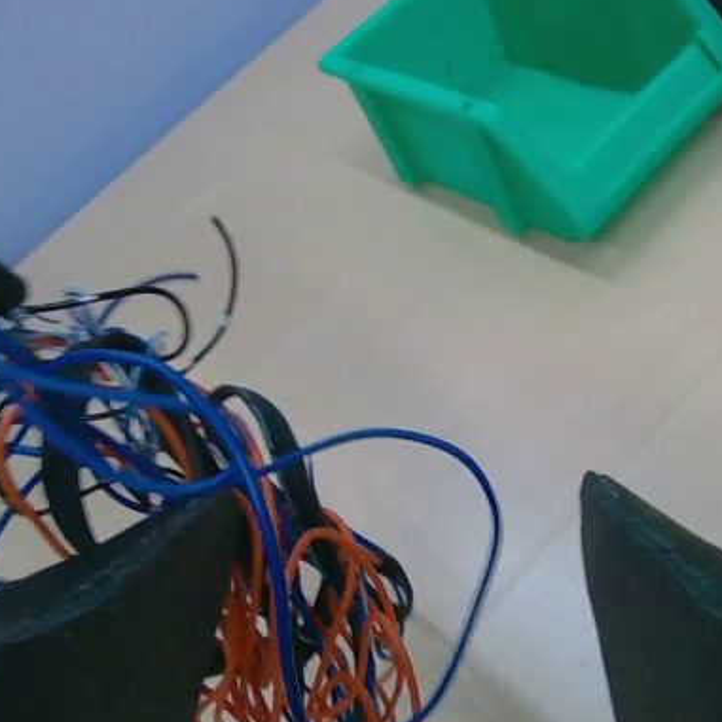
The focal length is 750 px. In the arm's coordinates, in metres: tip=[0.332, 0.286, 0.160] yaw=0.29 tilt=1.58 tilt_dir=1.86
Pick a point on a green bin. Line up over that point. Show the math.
Green bin: pixel (527, 80)
Going straight down, the gripper lands at: (574, 706)
Gap right in the picture ≈ 0.024 m, ignoring height (the point only appears left of the landing spot because of the viewpoint)
Gap up in the picture ≈ 0.352 m
Picture right, in the arm's axes = (cos(yaw), sin(yaw)) = (cos(0.29), sin(0.29)) = (0.958, 0.286)
Picture up, in the arm's axes = (-sin(yaw), cos(yaw)) = (-0.286, 0.958)
Move = gap right * picture right + gap up * picture up = 0.024 * (0.958, 0.286) + 0.352 * (-0.286, 0.958) = (-0.078, 0.344) m
Goal = tip + move = (0.332, 0.286) + (-0.078, 0.344) = (0.254, 0.630) m
Distance to move = sqrt((-0.078)^2 + 0.344^2) = 0.353 m
Already lined up (within 0.02 m)? 0.353 >= 0.02, so no
